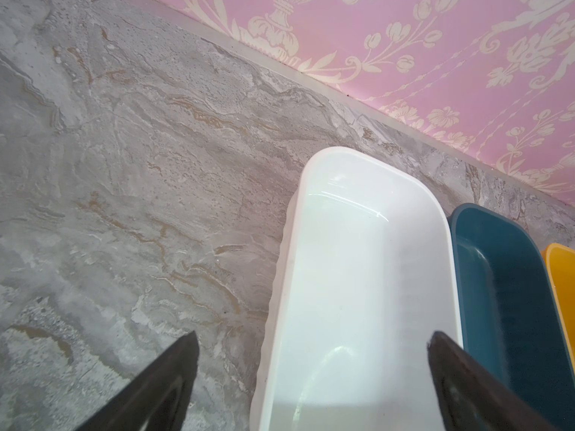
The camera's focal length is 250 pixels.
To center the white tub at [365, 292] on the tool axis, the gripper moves 6 centimetres right and 11 centimetres down.
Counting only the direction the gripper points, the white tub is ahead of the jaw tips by 13 centimetres.
